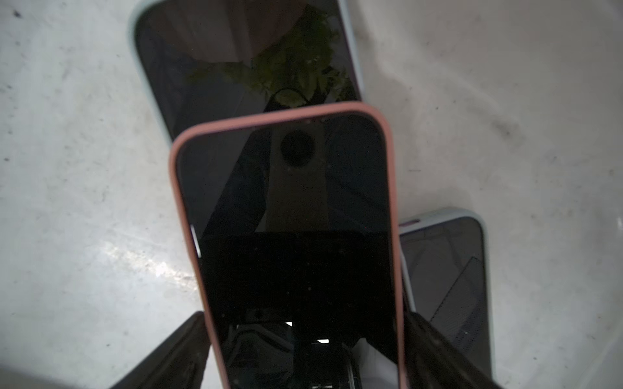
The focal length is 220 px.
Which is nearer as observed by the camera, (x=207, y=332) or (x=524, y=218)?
(x=207, y=332)

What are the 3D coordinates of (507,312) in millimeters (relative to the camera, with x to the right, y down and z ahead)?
(118, 63, 127)

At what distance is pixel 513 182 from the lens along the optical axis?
4.32 inches

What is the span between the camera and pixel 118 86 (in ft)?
0.268

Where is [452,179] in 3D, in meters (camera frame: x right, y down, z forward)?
(0.072, -0.007, 0.106)

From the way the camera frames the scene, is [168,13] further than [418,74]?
No

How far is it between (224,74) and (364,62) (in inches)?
2.19

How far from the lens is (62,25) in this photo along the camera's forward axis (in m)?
0.076

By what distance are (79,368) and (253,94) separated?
13.6cm

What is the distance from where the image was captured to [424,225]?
10.1cm

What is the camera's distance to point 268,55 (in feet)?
0.262

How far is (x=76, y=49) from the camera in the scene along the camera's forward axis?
0.256 ft

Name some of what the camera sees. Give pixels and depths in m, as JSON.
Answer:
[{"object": "pale blue phone", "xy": [236, 50], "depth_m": 0.077}]

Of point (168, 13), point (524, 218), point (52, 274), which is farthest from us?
point (524, 218)

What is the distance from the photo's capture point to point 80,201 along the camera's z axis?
8.7 centimetres

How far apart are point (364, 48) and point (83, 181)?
0.122m

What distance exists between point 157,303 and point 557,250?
20.9 cm

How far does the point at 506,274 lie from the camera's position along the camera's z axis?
0.121 meters
